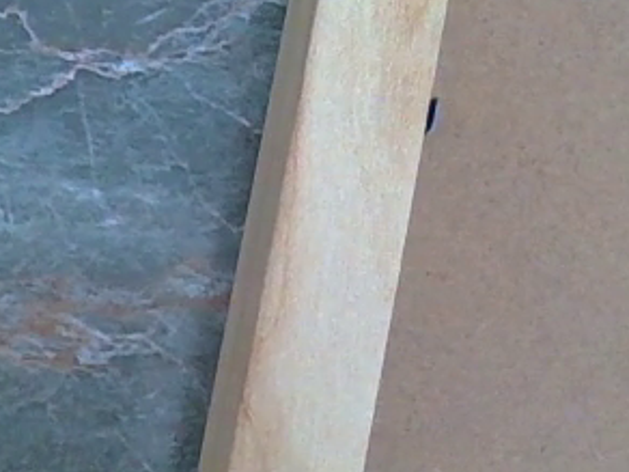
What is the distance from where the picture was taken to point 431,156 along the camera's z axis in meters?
0.11

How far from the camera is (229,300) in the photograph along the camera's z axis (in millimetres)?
103

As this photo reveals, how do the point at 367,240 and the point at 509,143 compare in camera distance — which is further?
the point at 509,143

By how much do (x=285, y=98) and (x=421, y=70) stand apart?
17mm

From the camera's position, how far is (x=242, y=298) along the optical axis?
3.73 inches

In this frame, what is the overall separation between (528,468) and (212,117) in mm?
62

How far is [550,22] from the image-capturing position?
0.401 ft

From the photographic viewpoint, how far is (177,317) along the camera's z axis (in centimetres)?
10.1

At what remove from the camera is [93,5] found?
0.10 m

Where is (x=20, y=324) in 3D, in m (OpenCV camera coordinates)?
(-0.034, 0.010, 0.094)

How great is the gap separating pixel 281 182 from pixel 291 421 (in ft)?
0.09

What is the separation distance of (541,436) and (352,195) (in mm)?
45

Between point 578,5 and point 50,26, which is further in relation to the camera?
point 578,5

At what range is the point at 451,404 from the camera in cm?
11.0

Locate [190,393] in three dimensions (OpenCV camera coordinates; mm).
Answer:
(-15, 19, 100)

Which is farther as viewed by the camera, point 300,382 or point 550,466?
point 550,466

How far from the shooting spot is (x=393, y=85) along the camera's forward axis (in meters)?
0.10

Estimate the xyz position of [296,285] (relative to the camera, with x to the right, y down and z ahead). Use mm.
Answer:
(-2, 5, 92)

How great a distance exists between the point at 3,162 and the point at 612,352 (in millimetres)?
84

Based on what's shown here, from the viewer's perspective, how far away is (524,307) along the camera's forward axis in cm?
11.5

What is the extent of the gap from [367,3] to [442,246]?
0.105 feet
